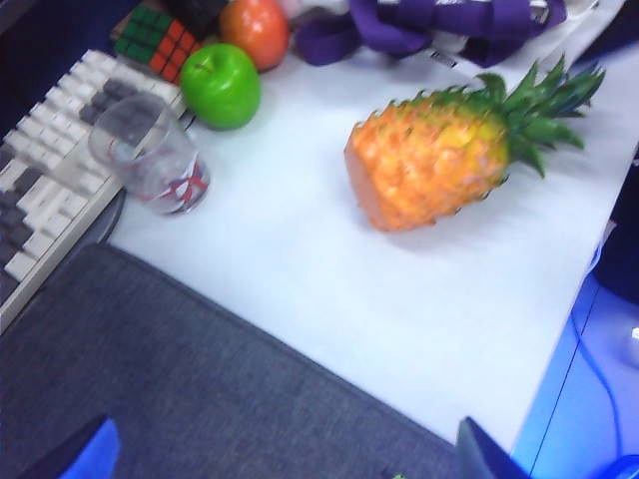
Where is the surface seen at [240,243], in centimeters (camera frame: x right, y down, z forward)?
(-8.2, 0.3, 42.4)

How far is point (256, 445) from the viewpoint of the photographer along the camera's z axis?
31.6 centimetres

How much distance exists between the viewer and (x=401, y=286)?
37.6 centimetres

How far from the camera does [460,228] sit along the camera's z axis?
1.282 ft

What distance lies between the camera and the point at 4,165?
0.450 meters

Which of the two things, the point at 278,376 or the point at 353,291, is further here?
the point at 353,291

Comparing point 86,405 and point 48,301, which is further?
point 48,301

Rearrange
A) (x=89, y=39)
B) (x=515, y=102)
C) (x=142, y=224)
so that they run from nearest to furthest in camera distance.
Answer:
(x=515, y=102)
(x=142, y=224)
(x=89, y=39)

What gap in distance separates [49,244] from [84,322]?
0.088 m

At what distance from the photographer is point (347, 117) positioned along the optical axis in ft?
1.553

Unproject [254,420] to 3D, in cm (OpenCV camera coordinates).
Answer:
(-5.3, 12.9, 32.5)

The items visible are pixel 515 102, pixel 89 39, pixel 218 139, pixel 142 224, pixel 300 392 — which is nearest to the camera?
pixel 300 392

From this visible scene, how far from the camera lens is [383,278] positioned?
382mm

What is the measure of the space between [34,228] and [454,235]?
15.07 inches

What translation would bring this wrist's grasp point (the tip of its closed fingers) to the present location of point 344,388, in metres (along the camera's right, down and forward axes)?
(0.021, 0.068, 0.231)

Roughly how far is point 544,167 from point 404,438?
263 millimetres

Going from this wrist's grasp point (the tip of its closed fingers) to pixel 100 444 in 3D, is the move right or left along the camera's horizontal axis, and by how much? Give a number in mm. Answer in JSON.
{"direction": "left", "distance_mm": 34}

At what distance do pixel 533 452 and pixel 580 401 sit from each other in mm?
150

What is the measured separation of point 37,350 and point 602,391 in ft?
3.423

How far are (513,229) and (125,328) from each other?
0.334 m

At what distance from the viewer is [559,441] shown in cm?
94.4

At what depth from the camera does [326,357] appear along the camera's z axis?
0.359 metres

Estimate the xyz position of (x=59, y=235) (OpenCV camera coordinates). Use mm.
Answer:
(-248, -5, 421)

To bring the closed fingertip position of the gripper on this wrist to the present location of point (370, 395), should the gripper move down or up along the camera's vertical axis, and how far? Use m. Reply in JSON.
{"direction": "down", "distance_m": 0.073}

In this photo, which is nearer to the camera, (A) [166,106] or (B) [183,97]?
(A) [166,106]

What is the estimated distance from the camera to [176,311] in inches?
14.83

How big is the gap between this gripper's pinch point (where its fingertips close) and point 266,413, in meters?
0.249
